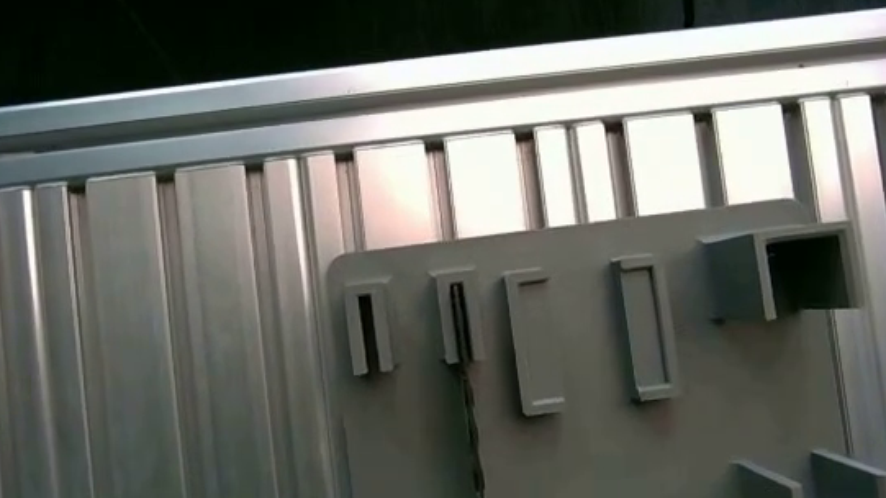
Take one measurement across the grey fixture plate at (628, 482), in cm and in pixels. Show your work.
True size ~ 20.8 cm
Edges: (354, 490), (841, 427)
Size in the image = sqrt((841 - 354)**2 + (490 - 427)**2) = 491 px
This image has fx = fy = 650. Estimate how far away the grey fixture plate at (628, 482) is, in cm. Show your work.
Distance = focal length * true size / size in the image = 650 * 20.8 / 491 = 27.5 cm
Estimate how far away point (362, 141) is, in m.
0.28
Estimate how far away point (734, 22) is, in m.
1.14
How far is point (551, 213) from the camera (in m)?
0.28
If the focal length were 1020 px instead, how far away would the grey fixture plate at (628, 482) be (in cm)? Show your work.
Distance = focal length * true size / size in the image = 1020 * 20.8 / 491 = 43.2 cm
